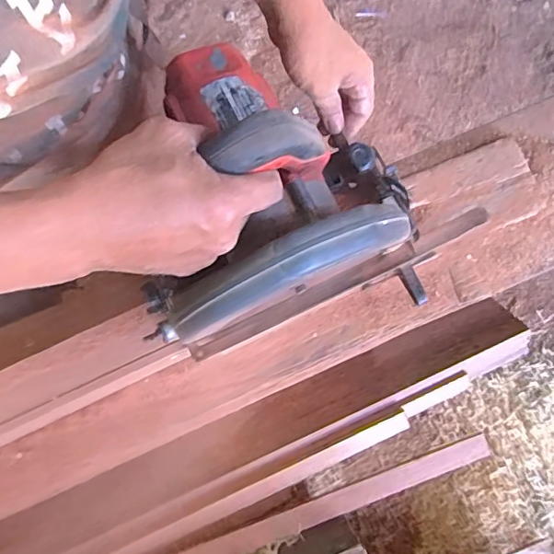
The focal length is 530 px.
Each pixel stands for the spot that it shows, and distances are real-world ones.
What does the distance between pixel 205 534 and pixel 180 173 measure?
64.0 centimetres

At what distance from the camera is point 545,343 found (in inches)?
49.90

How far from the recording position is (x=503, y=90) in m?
1.435

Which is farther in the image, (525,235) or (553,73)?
(553,73)

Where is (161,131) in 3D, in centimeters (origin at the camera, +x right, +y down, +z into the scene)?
(-7.1, -9.0, 32.5)

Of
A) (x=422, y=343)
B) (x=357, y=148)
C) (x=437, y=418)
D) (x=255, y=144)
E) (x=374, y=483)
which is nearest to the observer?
(x=255, y=144)

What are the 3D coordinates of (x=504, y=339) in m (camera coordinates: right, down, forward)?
(0.349, 0.095, 0.806)

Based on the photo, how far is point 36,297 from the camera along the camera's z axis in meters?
0.661

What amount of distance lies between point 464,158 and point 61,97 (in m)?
0.485

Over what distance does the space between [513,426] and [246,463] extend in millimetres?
616

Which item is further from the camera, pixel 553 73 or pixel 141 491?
pixel 553 73

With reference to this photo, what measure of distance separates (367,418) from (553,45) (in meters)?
1.265

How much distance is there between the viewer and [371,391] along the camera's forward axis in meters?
0.840

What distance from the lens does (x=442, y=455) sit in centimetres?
79.9

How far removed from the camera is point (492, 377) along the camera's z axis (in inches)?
46.77

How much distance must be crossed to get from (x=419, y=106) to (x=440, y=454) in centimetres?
93.8

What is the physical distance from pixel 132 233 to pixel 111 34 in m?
0.168

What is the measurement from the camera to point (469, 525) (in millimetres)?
905

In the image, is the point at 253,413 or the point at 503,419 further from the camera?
the point at 503,419

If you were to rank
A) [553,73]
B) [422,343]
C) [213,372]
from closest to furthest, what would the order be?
[213,372]
[422,343]
[553,73]

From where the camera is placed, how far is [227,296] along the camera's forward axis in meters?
0.368

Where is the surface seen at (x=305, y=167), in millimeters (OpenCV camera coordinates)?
(21, -81, 387)

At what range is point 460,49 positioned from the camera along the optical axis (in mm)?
1458
